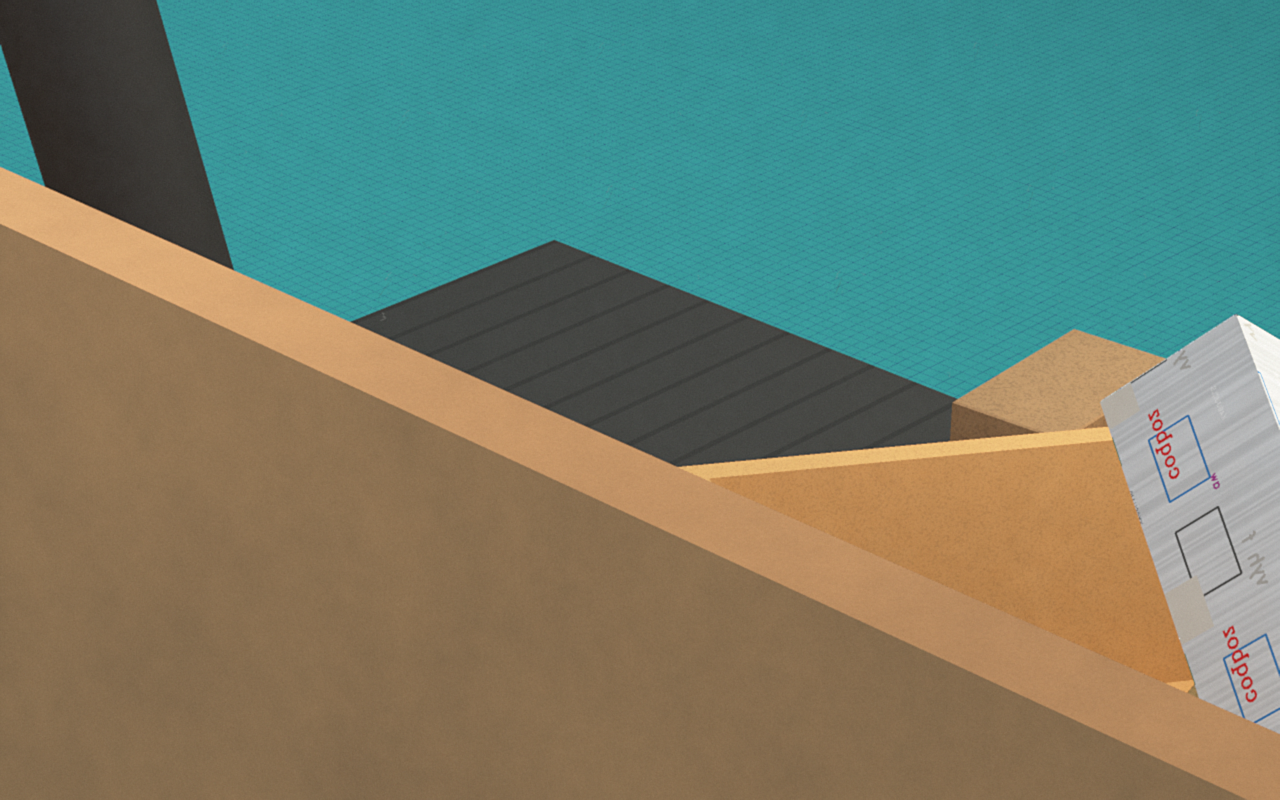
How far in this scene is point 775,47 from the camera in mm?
3846

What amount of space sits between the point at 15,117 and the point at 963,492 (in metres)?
2.573

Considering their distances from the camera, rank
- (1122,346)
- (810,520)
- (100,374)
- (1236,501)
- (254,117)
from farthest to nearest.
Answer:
(254,117)
(1122,346)
(810,520)
(1236,501)
(100,374)

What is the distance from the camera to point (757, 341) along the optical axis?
157.1 centimetres

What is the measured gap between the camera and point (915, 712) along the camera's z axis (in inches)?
20.76

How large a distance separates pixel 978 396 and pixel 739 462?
155 mm

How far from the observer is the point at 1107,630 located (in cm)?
125.1

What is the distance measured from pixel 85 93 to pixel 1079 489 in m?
0.429

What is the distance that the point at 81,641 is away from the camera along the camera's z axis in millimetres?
716

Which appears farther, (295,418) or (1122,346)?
(1122,346)

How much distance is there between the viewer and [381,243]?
3280 mm

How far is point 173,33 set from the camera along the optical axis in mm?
3869

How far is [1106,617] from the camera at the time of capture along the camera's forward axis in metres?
1.248

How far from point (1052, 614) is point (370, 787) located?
63.2cm

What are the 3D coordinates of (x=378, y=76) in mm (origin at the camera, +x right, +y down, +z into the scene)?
(-321, -397, 3738)

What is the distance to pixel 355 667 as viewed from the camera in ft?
2.103

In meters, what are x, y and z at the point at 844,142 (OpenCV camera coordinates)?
(0.239, -0.300, 3.558)

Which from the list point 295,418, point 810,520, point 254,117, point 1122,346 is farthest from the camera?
point 254,117

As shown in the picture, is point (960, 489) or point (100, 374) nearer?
point (100, 374)

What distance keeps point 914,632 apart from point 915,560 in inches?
27.27

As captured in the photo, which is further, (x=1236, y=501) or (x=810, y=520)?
(x=810, y=520)

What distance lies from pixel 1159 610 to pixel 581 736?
695mm

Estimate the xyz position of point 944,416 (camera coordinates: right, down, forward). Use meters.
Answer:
(0.149, 0.008, 1.496)
